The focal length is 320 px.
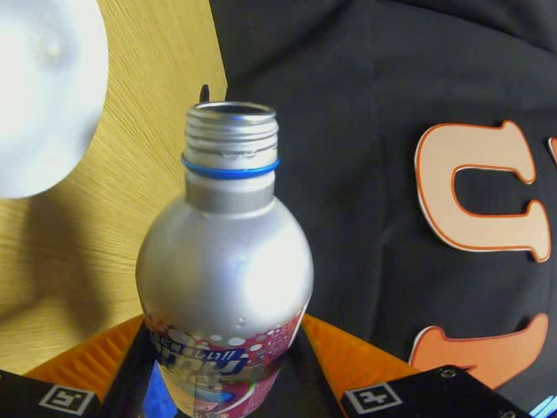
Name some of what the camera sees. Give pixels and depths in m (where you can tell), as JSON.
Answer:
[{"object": "bottle", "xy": [225, 280], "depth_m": 0.085}, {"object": "teacup", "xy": [1, 71]}]

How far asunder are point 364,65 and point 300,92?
0.17 meters

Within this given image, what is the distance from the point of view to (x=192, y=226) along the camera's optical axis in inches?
3.46

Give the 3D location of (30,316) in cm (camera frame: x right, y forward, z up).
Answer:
(-14.8, 13.8, -8.3)

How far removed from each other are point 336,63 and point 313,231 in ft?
1.36

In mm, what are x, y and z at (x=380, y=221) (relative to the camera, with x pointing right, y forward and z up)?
(168, 493, -25)

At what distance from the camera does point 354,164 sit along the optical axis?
53.6cm

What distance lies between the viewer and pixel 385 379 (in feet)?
0.29

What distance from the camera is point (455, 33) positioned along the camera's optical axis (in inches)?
23.16

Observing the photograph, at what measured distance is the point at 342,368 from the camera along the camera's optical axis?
0.327 feet

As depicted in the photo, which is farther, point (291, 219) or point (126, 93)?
point (126, 93)

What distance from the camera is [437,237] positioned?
474 millimetres

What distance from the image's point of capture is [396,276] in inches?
18.41

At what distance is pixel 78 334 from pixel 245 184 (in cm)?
21.6

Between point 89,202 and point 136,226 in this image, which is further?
point 136,226

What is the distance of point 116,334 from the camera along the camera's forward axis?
113 mm

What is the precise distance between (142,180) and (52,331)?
0.20 metres

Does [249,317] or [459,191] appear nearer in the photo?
[249,317]
